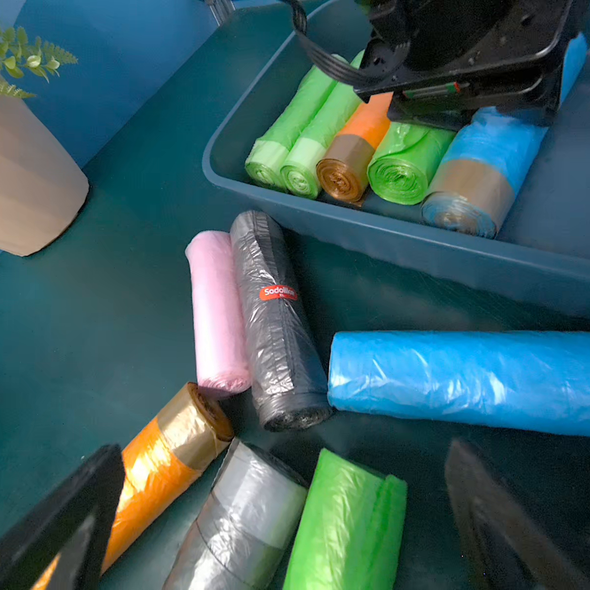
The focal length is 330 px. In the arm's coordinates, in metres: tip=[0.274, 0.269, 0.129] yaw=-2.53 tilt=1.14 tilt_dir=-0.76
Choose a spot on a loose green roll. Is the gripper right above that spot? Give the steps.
Loose green roll: at (346, 520)
Where the gripper would land: (345, 501)
Error right in the picture ≈ -0.001 m
Error up in the picture ≈ -0.007 m
Picture right, in the arm's axes = (cos(yaw), sin(yaw)) = (cos(-2.53), sin(-2.53)) = (-0.819, -0.574)
Picture up, in the arm's axes = (-sin(yaw), cos(yaw)) = (0.574, -0.819)
Move = error right × picture right + error up × picture up = -0.001 × (-0.819, -0.574) + (-0.007) × (0.574, -0.819) = (-0.003, 0.006) m
Goal = tip + move = (0.274, 0.269) + (-0.003, 0.006) = (0.271, 0.275) m
Length of the move = √((-0.003)² + 0.006²) = 0.007 m
Lined up (within 0.02 m)? 0.007 < 0.02, so yes
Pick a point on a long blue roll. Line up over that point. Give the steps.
Long blue roll: at (477, 383)
Where the gripper would land: (345, 501)
Error right in the picture ≈ 0.068 m
Error up in the picture ≈ 0.043 m
Picture right, in the arm's axes = (cos(yaw), sin(yaw)) = (cos(-2.53), sin(-2.53)) = (-0.819, -0.574)
Picture up, in the arm's axes = (-sin(yaw), cos(yaw)) = (0.574, -0.819)
Move = error right × picture right + error up × picture up = 0.068 × (-0.819, -0.574) + 0.043 × (0.574, -0.819) = (-0.031, -0.074) m
Goal = tip + move = (0.274, 0.269) + (-0.031, -0.074) = (0.243, 0.195) m
Length of the move = √((-0.031)² + (-0.074)²) = 0.080 m
Lined up to begin with (within 0.02 m)? 0.080 ≥ 0.02, so no
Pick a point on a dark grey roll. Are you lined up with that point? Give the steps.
Dark grey roll: at (276, 316)
Where the gripper would land: (345, 501)
Error right in the picture ≈ -0.032 m
Error up in the picture ≈ 0.097 m
Picture right, in the arm's axes = (cos(yaw), sin(yaw)) = (cos(-2.53), sin(-2.53)) = (-0.819, -0.574)
Picture up, in the arm's axes = (-sin(yaw), cos(yaw)) = (0.574, -0.819)
Move = error right × picture right + error up × picture up = -0.032 × (-0.819, -0.574) + 0.097 × (0.574, -0.819) = (0.082, -0.061) m
Goal = tip + move = (0.274, 0.269) + (0.082, -0.061) = (0.356, 0.208) m
Length of the move = √(0.082² + (-0.061)²) = 0.102 m
Lined up (within 0.02 m)? 0.102 ≥ 0.02, so no
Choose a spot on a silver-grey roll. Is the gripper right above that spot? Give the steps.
Silver-grey roll: at (243, 516)
Where the gripper would land: (345, 501)
Error right in the picture ≈ -0.052 m
Error up in the picture ≈ -0.005 m
Picture right, in the arm's axes = (cos(yaw), sin(yaw)) = (cos(-2.53), sin(-2.53)) = (-0.819, -0.574)
Picture up, in the arm's axes = (-sin(yaw), cos(yaw)) = (0.574, -0.819)
Move = error right × picture right + error up × picture up = -0.052 × (-0.819, -0.574) + (-0.005) × (0.574, -0.819) = (0.040, 0.034) m
Goal = tip + move = (0.274, 0.269) + (0.040, 0.034) = (0.314, 0.303) m
Length of the move = √(0.040² + 0.034²) = 0.052 m
Lined up (within 0.02 m)? 0.052 ≥ 0.02, so no
